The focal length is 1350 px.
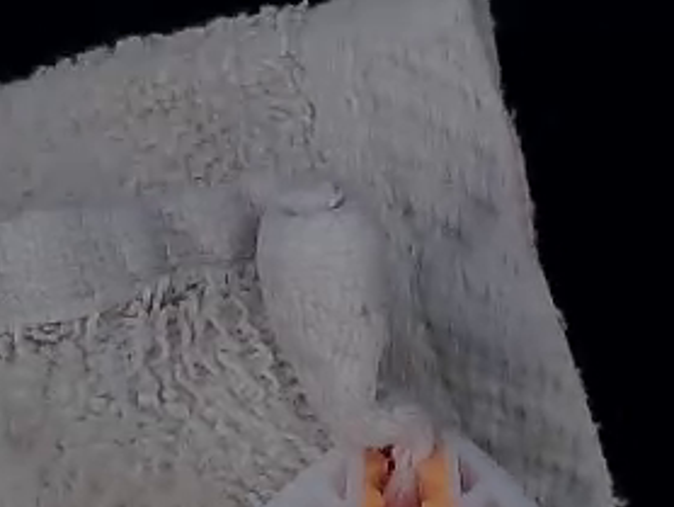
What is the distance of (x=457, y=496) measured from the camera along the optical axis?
0.112 meters

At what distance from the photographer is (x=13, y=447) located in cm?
14.8

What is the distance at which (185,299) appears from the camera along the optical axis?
144mm

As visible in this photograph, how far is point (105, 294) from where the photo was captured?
5.75 inches

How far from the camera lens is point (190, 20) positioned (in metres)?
0.184

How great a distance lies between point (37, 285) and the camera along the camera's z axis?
0.485 ft

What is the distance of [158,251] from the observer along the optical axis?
14.5 centimetres
